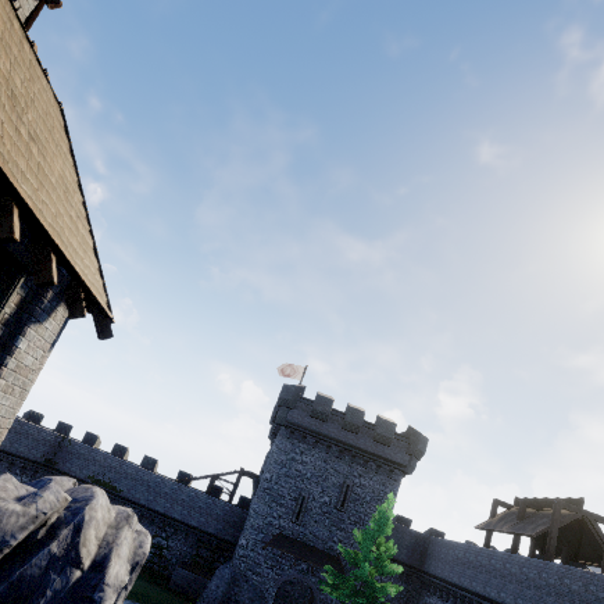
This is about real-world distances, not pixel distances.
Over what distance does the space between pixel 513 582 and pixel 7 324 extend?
1050 inches

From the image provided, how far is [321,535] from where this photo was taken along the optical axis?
102 feet

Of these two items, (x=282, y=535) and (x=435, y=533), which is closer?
(x=282, y=535)

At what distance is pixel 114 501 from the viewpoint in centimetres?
3294

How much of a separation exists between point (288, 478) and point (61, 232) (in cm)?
2940

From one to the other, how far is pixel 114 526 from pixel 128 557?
2.65ft

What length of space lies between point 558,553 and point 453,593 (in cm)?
673

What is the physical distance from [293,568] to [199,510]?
866 cm

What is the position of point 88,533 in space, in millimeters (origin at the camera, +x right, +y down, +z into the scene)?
(-4836, 5247, 9008)

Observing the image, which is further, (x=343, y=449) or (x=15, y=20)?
(x=343, y=449)

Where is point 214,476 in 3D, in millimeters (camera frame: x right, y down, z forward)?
(-7462, 14832, 35321)

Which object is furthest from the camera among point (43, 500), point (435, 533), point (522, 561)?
point (435, 533)

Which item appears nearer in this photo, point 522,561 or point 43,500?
point 43,500

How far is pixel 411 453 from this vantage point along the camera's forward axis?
33668 millimetres

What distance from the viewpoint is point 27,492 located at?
9.01 meters

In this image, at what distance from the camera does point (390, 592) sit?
22057 millimetres

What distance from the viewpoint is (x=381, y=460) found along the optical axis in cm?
3352

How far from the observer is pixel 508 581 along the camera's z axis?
23299mm

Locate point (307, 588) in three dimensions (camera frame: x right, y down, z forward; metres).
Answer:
(0.39, 24.88, 36.23)

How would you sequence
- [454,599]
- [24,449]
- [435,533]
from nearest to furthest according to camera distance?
[454,599] < [24,449] < [435,533]

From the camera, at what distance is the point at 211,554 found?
32.4m

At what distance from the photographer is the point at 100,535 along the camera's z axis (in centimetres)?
937

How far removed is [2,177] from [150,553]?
35.2 m
